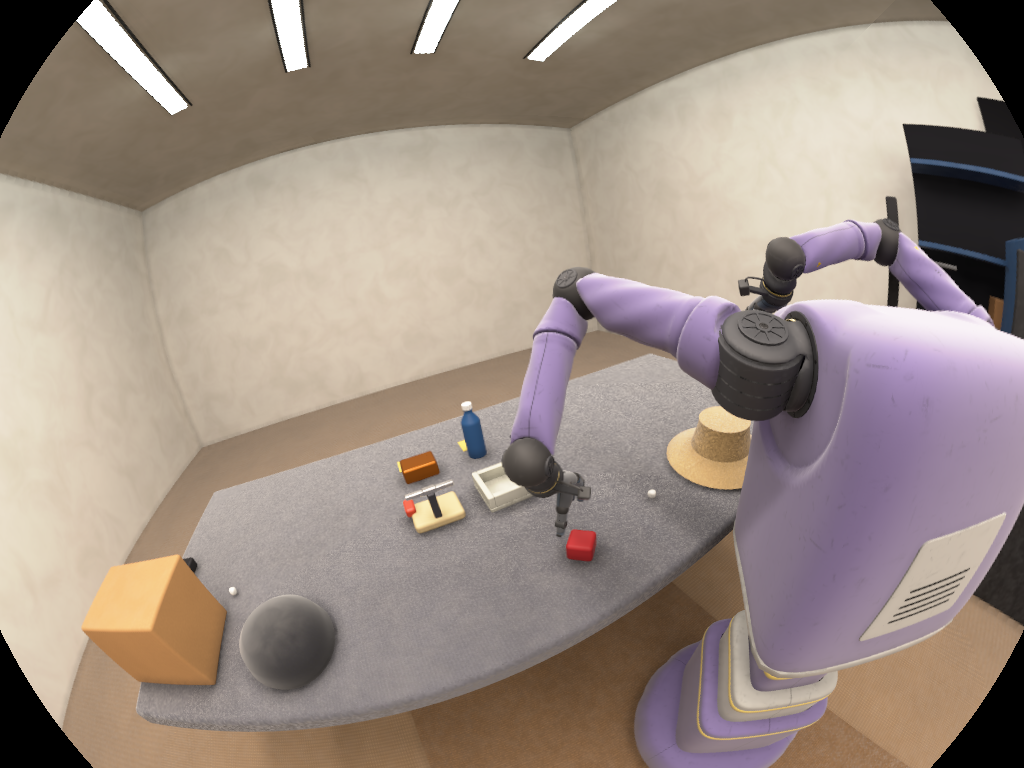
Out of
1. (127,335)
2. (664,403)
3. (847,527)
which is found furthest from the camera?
(127,335)

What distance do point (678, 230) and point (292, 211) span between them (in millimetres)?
4630

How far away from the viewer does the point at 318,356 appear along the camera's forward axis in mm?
3844

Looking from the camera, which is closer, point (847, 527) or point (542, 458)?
point (847, 527)

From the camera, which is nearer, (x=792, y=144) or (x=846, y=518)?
(x=846, y=518)

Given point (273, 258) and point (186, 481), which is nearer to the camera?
point (186, 481)

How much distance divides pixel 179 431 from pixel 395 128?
4.771 m

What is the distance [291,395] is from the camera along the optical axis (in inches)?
149.68

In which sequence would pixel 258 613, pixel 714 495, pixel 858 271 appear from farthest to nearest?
1. pixel 858 271
2. pixel 714 495
3. pixel 258 613

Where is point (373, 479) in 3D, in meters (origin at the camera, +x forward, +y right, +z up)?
(1.005, -0.443, -0.305)

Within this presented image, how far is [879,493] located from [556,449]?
0.908 meters

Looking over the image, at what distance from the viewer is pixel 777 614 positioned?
237mm

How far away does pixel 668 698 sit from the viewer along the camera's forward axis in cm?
62.6

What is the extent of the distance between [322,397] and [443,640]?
423.4cm

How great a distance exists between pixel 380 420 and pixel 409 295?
5.539ft

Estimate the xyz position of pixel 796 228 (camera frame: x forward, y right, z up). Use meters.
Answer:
(2.101, 2.561, 1.400)

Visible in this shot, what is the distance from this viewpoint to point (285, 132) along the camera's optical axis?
2.443 m

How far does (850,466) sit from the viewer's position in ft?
0.565

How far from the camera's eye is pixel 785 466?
0.313m

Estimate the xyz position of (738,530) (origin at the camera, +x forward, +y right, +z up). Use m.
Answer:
(0.450, 0.379, -0.245)

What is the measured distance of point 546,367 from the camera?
49.4cm

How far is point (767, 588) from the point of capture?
28.0 cm

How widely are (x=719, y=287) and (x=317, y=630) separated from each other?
407.0 cm
